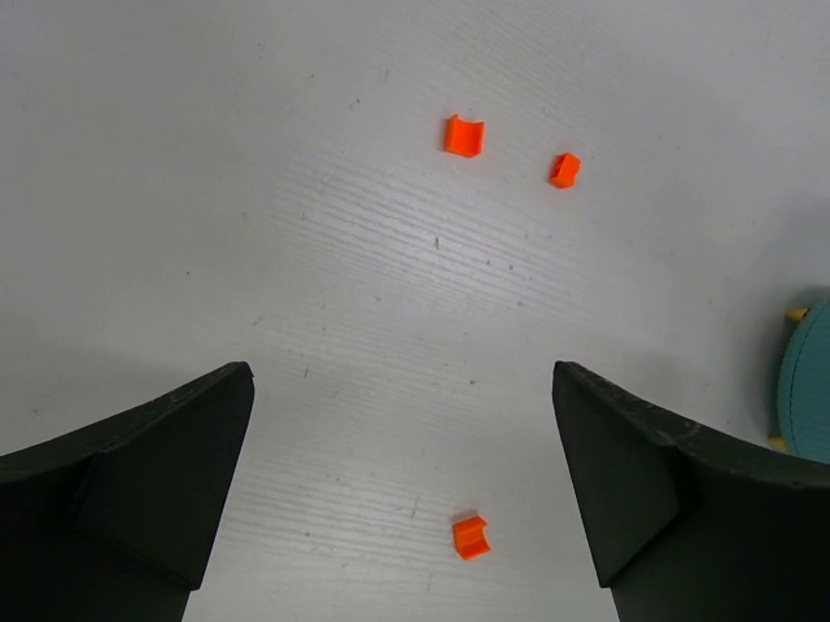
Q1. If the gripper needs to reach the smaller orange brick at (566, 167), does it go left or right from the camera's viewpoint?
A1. right

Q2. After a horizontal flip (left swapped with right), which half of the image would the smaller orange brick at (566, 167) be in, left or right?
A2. left

